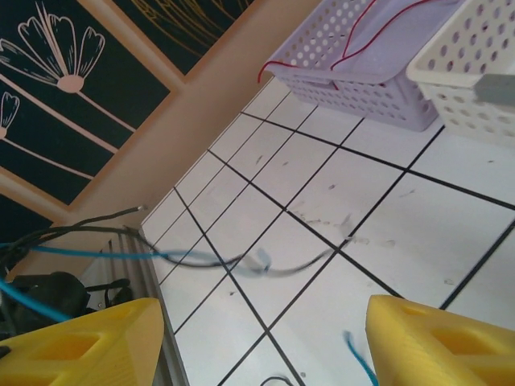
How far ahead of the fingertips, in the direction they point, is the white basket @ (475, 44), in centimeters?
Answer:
Still 22.9 centimeters.
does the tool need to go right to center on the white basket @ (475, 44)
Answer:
Yes
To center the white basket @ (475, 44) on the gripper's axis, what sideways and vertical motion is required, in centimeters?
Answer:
Go 18.2 centimeters right and 6.9 centimeters up.
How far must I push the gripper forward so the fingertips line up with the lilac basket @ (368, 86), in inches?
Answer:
Approx. 9.7 inches.
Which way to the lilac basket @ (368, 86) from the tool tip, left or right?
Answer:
Right, as far as I can tell.
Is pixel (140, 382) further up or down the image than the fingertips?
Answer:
In the image, pixel (140, 382) appears further down.
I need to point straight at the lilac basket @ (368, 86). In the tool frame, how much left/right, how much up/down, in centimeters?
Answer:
It's 10.3 centimeters right and 3.2 centimeters up.
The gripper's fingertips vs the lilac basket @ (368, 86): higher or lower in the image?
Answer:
In the image, the gripper's fingertips appear lower than the lilac basket @ (368, 86).
